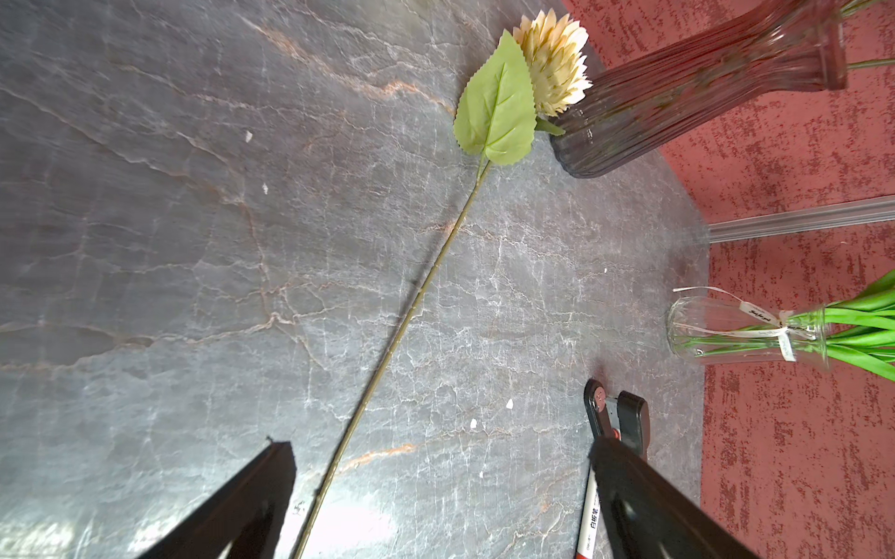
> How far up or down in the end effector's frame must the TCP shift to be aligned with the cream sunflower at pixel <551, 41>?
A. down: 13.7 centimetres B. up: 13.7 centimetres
B.
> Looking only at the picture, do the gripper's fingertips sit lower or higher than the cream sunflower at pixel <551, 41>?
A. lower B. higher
A.
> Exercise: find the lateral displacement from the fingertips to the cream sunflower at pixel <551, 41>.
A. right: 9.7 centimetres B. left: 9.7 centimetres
A.
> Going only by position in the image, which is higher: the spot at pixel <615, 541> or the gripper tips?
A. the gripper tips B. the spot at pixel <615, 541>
A.
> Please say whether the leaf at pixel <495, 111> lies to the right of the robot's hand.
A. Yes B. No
A.
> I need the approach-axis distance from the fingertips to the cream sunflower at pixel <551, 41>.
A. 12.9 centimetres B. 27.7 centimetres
B.
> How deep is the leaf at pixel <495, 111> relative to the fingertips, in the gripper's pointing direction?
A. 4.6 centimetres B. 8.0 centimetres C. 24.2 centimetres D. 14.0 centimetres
C.
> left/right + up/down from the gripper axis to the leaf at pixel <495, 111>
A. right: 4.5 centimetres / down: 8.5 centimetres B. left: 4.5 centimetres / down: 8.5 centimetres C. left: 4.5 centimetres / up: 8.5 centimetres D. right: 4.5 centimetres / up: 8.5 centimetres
D.
